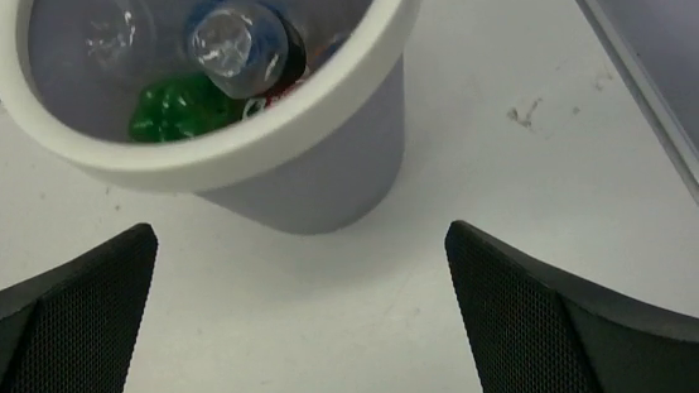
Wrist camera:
Operator: Figure out whether the green bottle lies left or right of the hand.
[a] right
[b] left
Robot: b
Operator: From the tips of the fingers, how far forward along the approach axis is the green bottle?
[a] 188 millimetres
[b] 73 millimetres
[c] 117 millimetres
Robot: a
